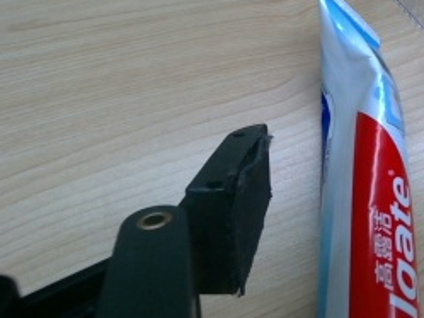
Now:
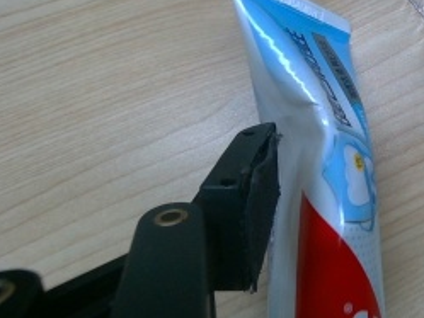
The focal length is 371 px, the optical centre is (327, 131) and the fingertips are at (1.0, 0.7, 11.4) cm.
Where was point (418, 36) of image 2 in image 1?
out of view
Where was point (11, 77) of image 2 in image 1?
[126, 51]
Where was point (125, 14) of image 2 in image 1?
[216, 19]
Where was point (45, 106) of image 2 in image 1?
[151, 71]
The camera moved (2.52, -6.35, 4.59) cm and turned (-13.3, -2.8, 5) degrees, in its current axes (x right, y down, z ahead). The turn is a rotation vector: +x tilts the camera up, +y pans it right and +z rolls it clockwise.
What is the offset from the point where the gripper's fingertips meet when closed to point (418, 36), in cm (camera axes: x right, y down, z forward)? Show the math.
Match in image 1: out of view, so can't triangulate
Depth ≈ 15.6 cm
Right of the camera = (x - centre x) × depth / focal length = (418 - 327) × 15.6 / 371 = 3.8 cm
Down from the camera = (y - centre y) × depth / focal length = (36 - 131) × 15.6 / 371 = -4.0 cm
From the fingertips = (right, down, depth) - fingertips = (3.8, -4.0, 15.6) - (1.0, 0.7, 11.4) = (2.8, -4.7, 4.2) cm
Between the fingers? no
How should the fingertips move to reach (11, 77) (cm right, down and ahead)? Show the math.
Match in image 1: (126, 51)
Lens distortion: small
With the camera's turn undone = (126, 51) rotated by (13.3, 2.8, -5) degrees = (125, -23)
Disparity in x = 125 - 11 = 114 px
Pixels from centre = 125 - 327 = -202 px
Depth = (focal length × move right - pixels from centre × move ahead) / disparity = (371 × 2.52 - (-202) × 4.59) / 114 = (934.92 - (-927.18)) / 114 = 1862.1 / 114 = 16.3 cm
Right of the camera ≈ -14.1 cm
Down from the camera ≈ -2.4 cm
From the fingertips = (right, down, depth) - fingertips = (-14.1, -2.4, 16.3) - (1.0, 0.7, 11.4) = (-15.1, -3.1, 4.9) cm
Between the fingers? no
